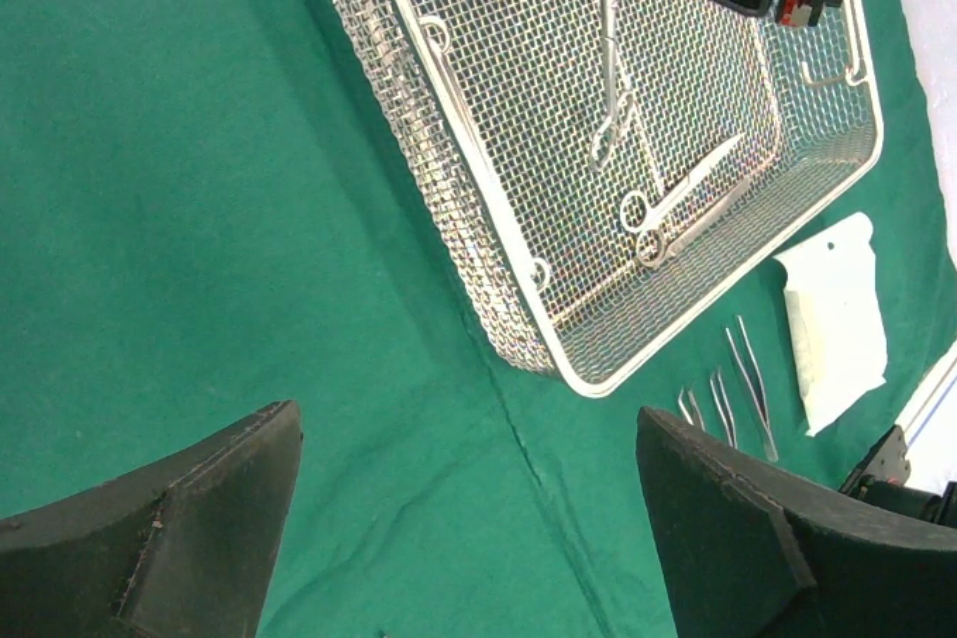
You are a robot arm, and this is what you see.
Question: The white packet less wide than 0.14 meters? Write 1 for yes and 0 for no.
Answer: 1

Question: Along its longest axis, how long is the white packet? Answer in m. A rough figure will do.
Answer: Roughly 0.15 meters at its longest.

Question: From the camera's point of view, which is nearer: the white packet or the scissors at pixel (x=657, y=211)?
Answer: It's the scissors.

